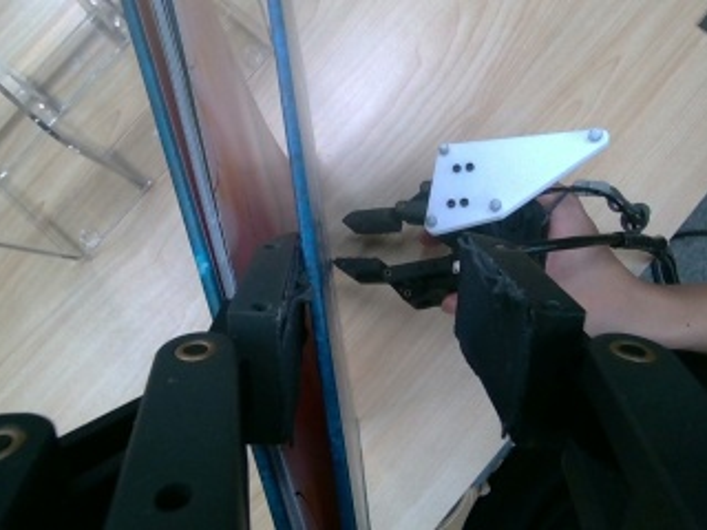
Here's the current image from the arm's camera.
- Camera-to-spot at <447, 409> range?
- 379 mm.
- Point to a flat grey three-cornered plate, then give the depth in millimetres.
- <507, 175>, 242 mm
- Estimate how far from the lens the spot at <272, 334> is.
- 76 mm.
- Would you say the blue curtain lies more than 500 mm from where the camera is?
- I can't spot any blue curtain.
